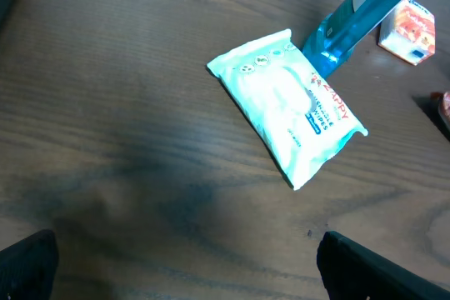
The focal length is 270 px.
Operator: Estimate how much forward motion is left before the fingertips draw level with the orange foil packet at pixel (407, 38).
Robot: 251 mm
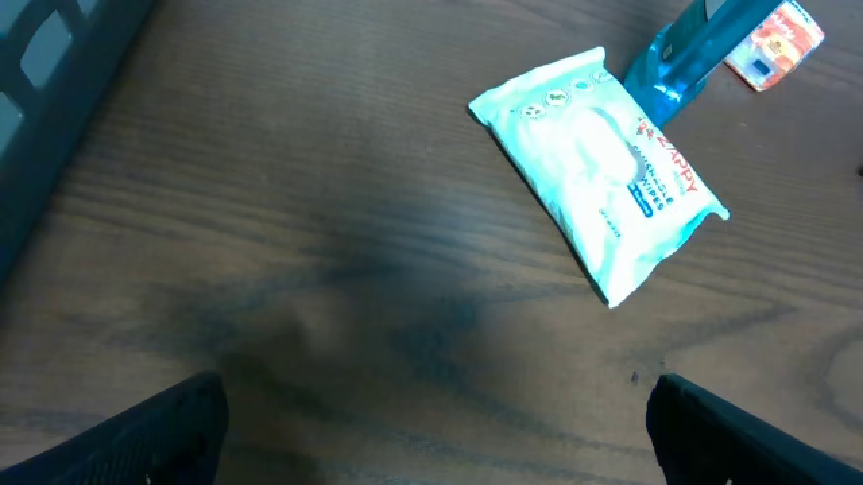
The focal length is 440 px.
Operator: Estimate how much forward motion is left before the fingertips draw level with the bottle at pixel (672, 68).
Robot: 192 mm
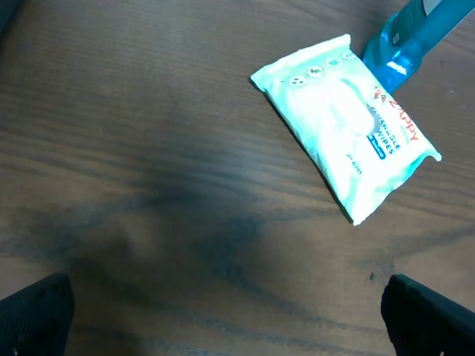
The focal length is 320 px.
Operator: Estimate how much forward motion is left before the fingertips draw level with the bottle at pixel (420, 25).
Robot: 172 mm
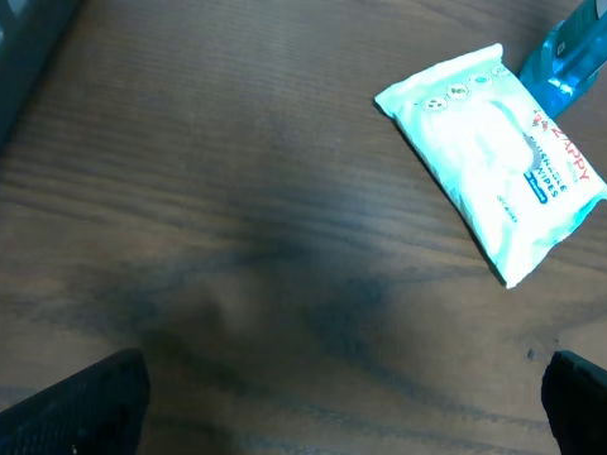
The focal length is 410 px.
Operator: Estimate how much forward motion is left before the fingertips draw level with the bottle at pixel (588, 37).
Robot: 179 mm
